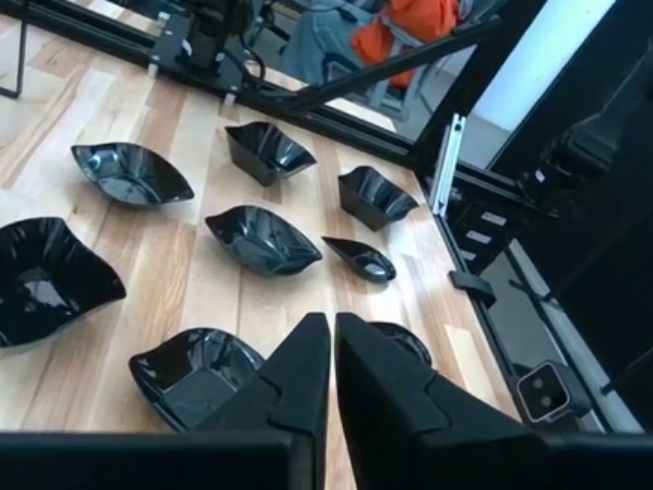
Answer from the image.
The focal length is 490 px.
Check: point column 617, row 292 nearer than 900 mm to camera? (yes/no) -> no
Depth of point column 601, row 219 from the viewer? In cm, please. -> Point column 601, row 219 sits about 239.5 cm away.
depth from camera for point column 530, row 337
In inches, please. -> It's roughly 88.6 in from the lens.
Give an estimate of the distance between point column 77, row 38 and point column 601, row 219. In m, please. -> Best guess: 2.417 m.
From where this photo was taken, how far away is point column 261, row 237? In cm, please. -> Approximately 43.5 cm.
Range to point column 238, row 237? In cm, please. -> Looks like 42.8 cm.
